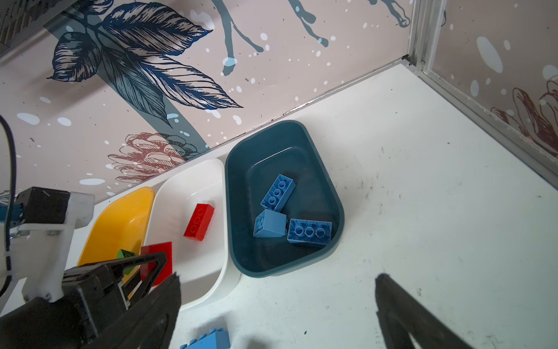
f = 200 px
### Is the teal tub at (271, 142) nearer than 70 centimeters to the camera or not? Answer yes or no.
Yes.

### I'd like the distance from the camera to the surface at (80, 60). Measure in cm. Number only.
37.9

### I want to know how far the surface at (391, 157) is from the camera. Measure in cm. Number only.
32.9

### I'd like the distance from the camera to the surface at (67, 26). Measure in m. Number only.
0.342

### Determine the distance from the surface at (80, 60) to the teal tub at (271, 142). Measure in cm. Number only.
40.0

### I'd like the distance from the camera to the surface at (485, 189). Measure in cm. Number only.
25.8

